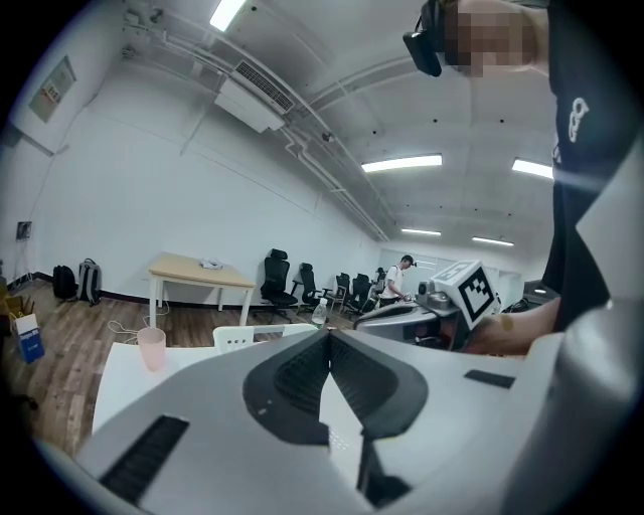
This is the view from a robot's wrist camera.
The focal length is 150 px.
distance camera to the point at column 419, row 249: 5.14 m
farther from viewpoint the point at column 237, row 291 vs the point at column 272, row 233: The point at column 272, row 233
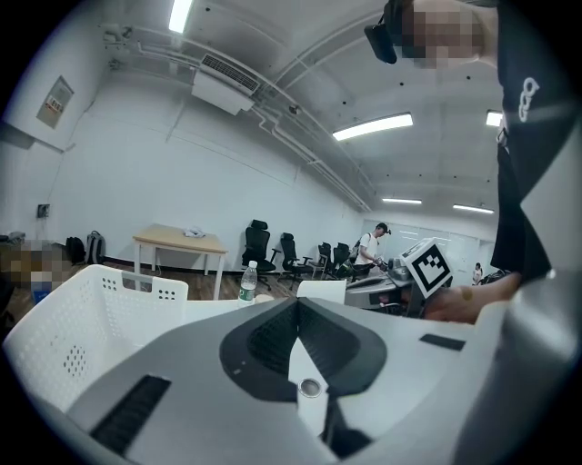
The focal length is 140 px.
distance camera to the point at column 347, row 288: 0.24 m
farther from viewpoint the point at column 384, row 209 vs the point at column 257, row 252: The point at column 384, row 209
